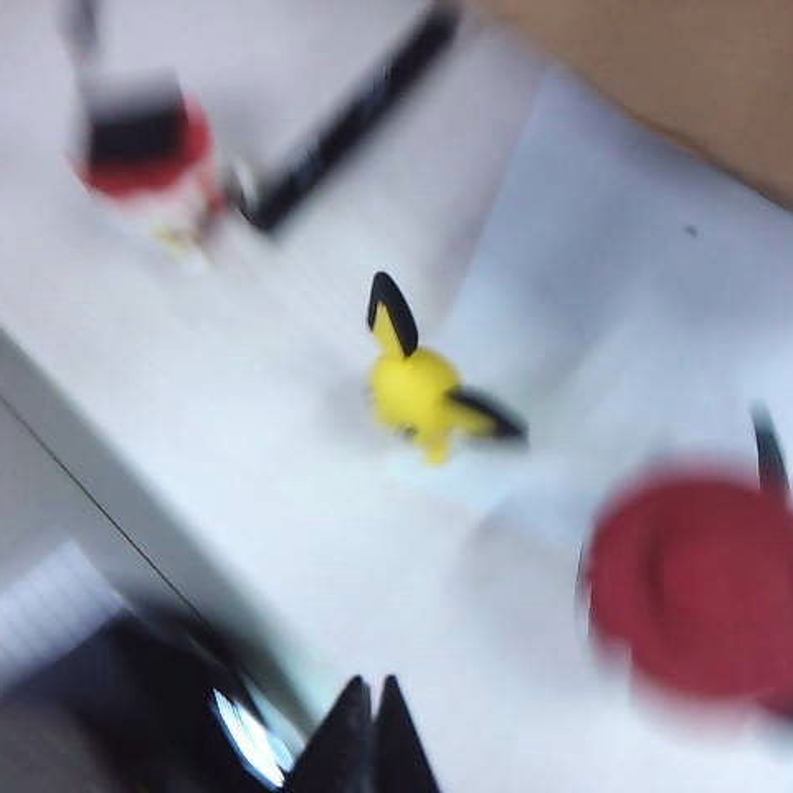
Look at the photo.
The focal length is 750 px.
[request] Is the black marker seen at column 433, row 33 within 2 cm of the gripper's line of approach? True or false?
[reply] False.
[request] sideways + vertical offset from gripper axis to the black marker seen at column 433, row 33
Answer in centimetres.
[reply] Shift 0.4 cm left and 4.3 cm up.
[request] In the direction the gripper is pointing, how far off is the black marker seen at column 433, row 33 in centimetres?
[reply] 30.4 cm along the approach axis.
